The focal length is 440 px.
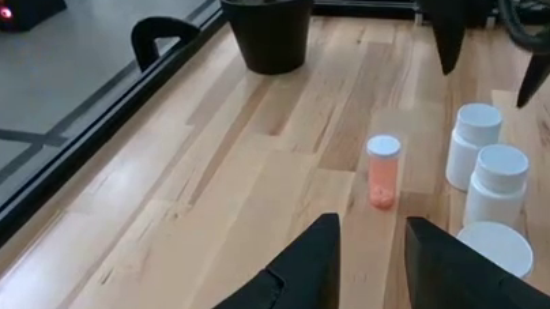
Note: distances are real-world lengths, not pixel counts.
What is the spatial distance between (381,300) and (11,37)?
137.88 inches

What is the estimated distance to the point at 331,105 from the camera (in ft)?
1.669

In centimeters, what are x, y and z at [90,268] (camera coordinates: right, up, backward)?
(-14.2, -8.9, -36.4)

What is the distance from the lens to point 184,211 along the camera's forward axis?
1.318ft

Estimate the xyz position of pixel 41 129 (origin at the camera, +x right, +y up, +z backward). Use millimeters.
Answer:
(-1058, 111, -2188)

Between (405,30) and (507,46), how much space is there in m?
0.149

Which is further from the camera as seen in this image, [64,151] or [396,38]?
[396,38]

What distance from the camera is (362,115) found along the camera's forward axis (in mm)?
485

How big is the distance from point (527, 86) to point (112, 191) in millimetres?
370

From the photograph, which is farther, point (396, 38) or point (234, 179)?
point (396, 38)

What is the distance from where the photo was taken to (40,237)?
40.0 cm

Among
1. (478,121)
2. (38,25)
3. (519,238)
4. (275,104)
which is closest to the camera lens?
(519,238)

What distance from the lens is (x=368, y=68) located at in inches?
22.33

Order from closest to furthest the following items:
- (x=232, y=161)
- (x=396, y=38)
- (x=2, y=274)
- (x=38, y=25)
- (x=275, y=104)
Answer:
1. (x=2, y=274)
2. (x=232, y=161)
3. (x=275, y=104)
4. (x=396, y=38)
5. (x=38, y=25)

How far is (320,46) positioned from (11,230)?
0.428 metres

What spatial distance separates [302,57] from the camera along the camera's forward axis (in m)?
0.592

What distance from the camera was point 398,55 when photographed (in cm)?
58.9

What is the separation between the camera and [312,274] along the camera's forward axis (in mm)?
74

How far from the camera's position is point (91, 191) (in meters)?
0.441

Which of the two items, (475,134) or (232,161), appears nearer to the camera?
(475,134)

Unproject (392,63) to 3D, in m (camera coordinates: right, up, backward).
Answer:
(0.157, 0.122, -0.573)

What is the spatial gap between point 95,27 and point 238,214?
123.81 inches

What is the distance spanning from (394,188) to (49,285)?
0.279 meters
